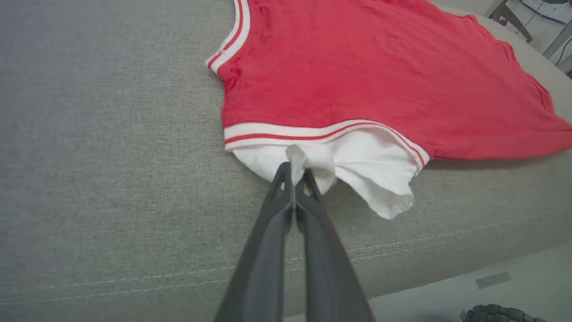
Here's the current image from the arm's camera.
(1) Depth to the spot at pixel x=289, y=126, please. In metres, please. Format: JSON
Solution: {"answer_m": 0.173}
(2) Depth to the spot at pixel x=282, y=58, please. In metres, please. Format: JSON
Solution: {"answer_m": 0.213}
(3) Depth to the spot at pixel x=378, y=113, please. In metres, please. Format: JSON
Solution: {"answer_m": 0.203}
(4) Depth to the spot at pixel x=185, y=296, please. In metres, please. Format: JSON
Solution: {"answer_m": 0.127}
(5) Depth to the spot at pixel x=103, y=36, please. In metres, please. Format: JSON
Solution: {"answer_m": 0.193}
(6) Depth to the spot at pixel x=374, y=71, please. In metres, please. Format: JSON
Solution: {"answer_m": 0.235}
